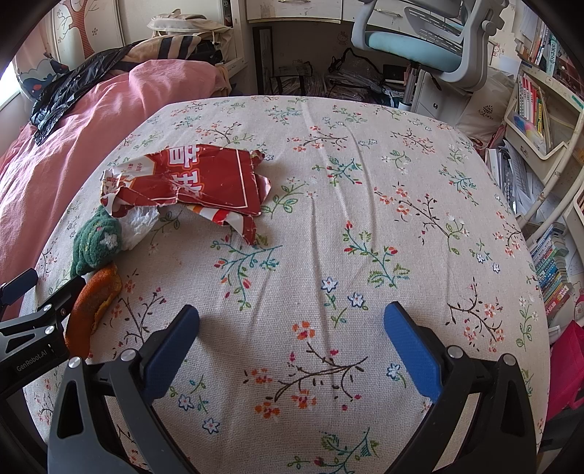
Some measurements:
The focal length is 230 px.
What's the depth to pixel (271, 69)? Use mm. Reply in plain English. As far as I can tell, pixel (271, 69) is 1069 millimeters from the camera.
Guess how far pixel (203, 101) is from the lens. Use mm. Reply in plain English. The scene depth at pixel (203, 101) is 271 millimeters.
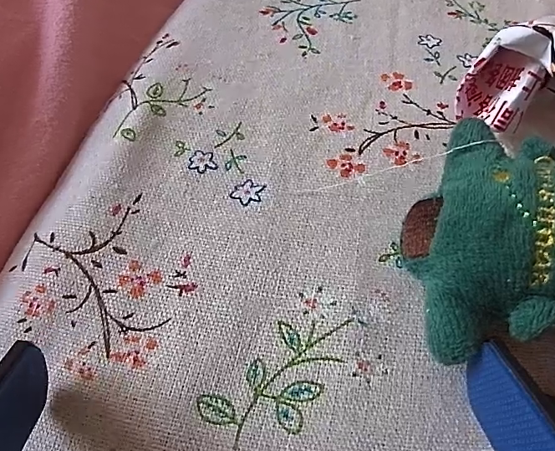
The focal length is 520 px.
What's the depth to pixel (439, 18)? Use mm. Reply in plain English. As far as I can tell, pixel (439, 18) is 195 millimeters from the camera.
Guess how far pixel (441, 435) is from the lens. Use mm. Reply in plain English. The scene depth at pixel (441, 435) is 106 millimeters.
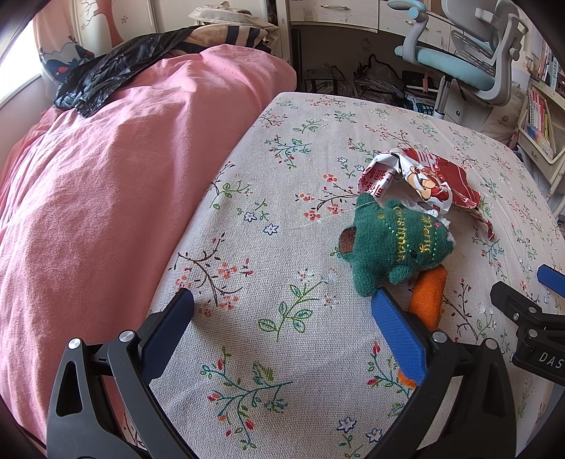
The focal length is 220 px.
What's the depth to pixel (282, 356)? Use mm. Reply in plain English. As far as I can tell, pixel (282, 356) is 94 millimeters from the camera.
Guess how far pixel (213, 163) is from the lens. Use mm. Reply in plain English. The scene depth at pixel (213, 163) is 186 millimeters.
